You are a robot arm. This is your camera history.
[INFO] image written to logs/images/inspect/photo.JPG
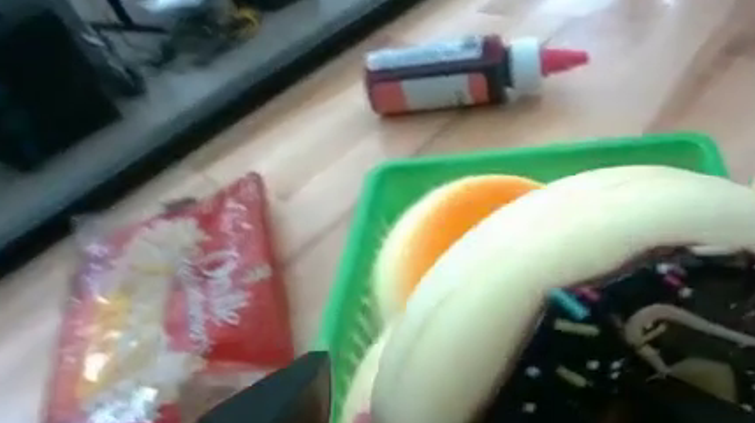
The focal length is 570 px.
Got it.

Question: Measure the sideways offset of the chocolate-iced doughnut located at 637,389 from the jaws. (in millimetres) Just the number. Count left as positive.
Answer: -25

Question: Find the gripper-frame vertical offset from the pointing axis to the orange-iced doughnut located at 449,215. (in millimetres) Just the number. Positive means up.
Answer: 16

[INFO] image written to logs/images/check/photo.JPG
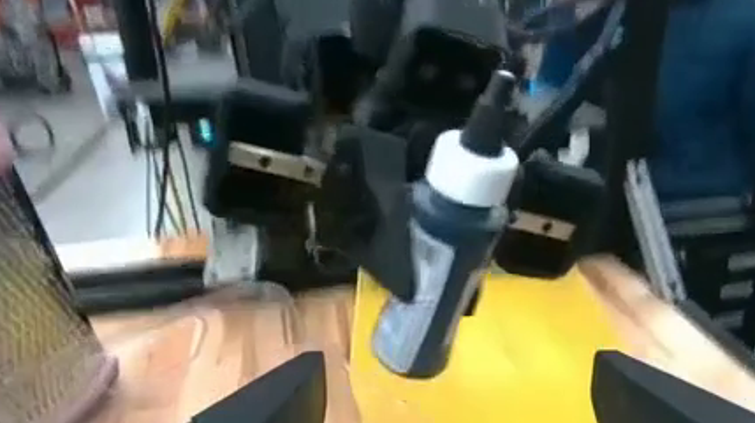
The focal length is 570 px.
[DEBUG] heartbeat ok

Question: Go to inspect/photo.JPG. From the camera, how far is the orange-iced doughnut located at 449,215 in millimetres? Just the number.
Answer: 160

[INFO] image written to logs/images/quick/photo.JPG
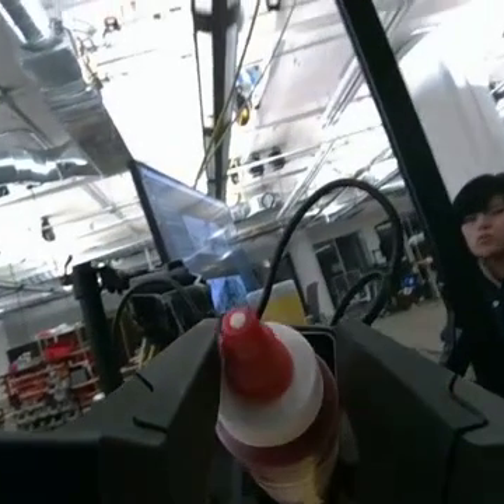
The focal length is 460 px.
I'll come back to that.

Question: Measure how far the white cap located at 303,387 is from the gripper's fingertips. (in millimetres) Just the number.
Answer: 14

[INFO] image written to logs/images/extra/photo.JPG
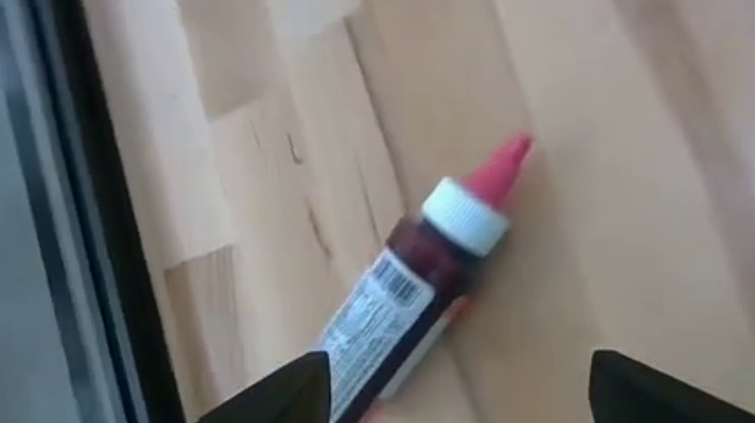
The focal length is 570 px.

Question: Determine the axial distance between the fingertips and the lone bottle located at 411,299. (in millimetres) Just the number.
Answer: 74

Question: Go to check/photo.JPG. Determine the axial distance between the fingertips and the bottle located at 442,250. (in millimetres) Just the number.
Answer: 81

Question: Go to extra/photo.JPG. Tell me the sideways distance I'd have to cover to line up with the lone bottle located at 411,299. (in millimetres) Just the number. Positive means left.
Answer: 11

